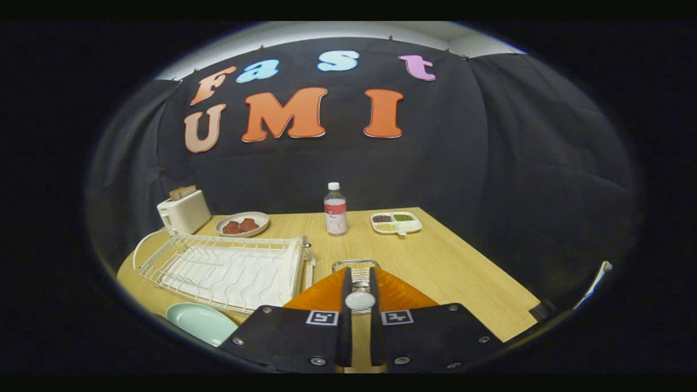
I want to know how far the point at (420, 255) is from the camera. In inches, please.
around 17.0 inches
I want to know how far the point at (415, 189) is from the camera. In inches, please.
around 30.7 inches
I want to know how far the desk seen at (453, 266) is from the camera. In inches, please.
around 14.4 inches
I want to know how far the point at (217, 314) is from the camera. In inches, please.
around 7.2 inches
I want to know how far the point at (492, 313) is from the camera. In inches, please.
around 7.6 inches
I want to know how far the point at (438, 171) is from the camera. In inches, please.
around 29.9 inches
